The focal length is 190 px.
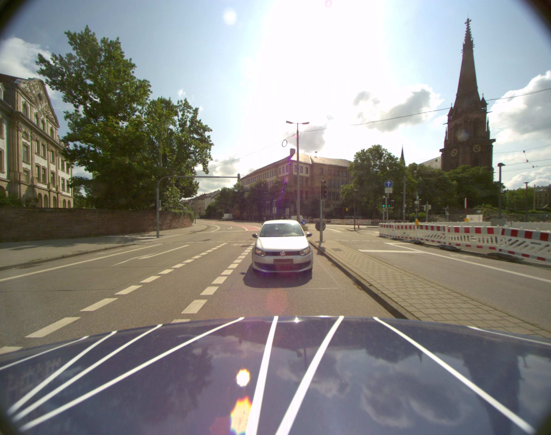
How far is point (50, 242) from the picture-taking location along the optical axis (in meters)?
13.1

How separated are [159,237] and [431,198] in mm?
59337

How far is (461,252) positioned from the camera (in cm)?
963

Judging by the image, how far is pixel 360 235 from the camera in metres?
17.1

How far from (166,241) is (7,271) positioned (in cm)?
825

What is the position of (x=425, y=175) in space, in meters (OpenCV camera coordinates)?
(38.57, -11.44, 50.08)

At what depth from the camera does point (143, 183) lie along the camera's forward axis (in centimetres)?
1998

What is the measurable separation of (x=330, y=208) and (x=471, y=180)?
49.1m

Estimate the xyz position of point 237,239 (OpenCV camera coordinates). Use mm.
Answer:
(-2992, 1521, 14719)

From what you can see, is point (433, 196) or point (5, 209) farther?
point (433, 196)

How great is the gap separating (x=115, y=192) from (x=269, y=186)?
172 feet

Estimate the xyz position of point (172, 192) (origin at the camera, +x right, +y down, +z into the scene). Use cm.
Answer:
(-1280, -337, 2378)

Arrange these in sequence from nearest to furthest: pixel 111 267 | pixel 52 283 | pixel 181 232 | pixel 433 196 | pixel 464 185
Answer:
pixel 52 283 → pixel 111 267 → pixel 181 232 → pixel 433 196 → pixel 464 185

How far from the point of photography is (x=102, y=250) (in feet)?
33.8

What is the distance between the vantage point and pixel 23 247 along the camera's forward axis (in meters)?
10.9

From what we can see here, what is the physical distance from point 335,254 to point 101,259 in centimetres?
1023

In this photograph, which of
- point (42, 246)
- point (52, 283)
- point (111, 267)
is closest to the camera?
point (52, 283)

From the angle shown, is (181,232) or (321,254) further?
(181,232)

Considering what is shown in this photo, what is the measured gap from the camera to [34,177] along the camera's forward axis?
29.4 m

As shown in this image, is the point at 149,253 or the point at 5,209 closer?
the point at 149,253

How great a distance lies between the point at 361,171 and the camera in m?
49.7

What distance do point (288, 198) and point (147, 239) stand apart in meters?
43.8

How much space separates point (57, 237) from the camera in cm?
1404
